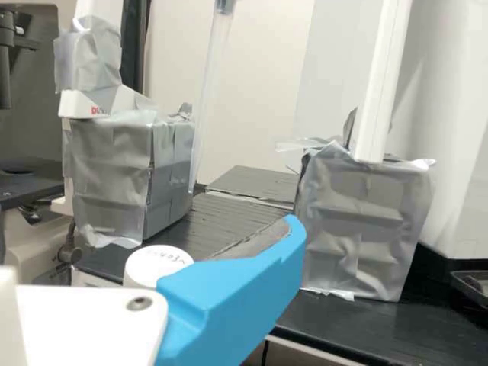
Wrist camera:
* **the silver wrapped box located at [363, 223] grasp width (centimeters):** 9
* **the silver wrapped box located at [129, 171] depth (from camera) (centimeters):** 31
